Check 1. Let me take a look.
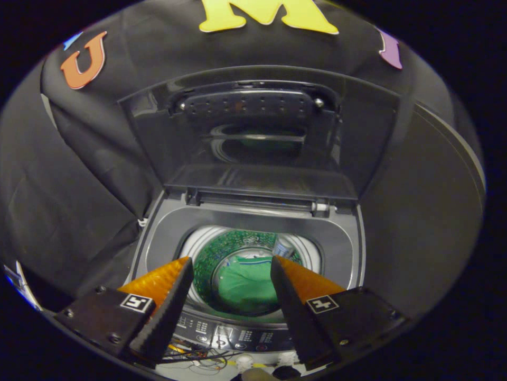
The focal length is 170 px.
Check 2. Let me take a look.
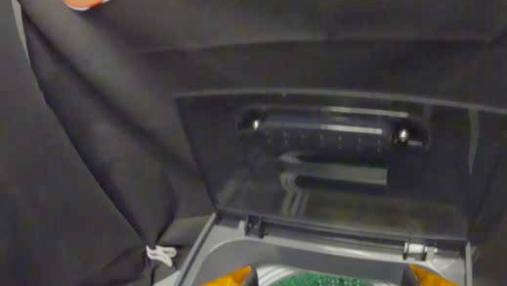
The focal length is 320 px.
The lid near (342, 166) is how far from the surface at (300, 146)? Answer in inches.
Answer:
2.1 inches
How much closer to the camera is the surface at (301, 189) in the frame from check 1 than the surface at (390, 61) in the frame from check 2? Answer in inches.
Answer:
10.6 inches
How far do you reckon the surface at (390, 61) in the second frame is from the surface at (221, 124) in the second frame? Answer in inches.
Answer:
14.0 inches
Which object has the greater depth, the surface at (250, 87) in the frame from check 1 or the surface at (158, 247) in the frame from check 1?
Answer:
the surface at (158, 247) in the frame from check 1
